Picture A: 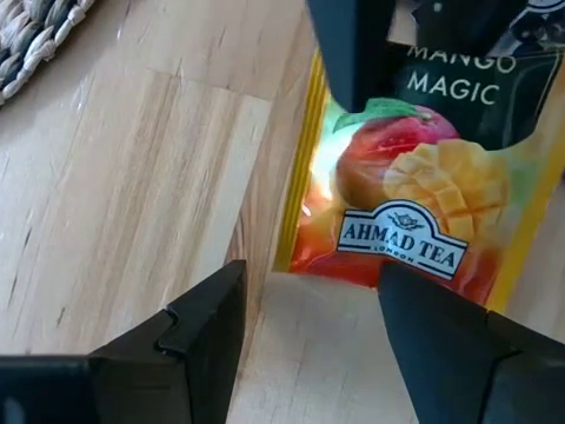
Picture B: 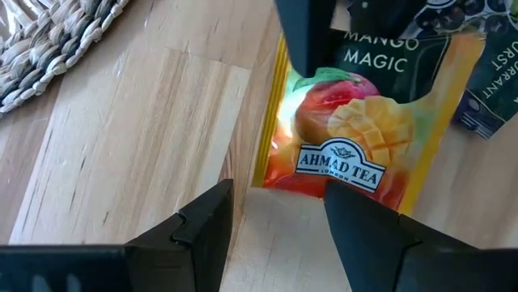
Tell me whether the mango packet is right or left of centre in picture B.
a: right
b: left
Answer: a: right
